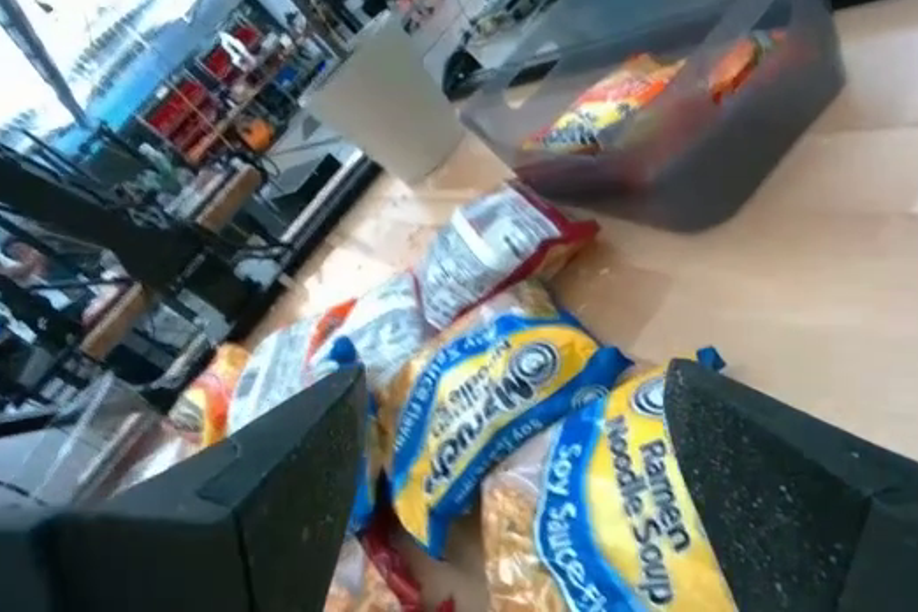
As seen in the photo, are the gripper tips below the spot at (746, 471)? No.
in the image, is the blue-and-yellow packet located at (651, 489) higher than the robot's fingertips No.
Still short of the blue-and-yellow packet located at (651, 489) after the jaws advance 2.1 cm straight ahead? Yes
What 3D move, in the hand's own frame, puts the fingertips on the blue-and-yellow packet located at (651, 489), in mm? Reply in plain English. In the gripper frame, the offset from the fingertips to the blue-and-yellow packet located at (651, 489) is 46 mm right, 62 mm down and 46 mm forward.
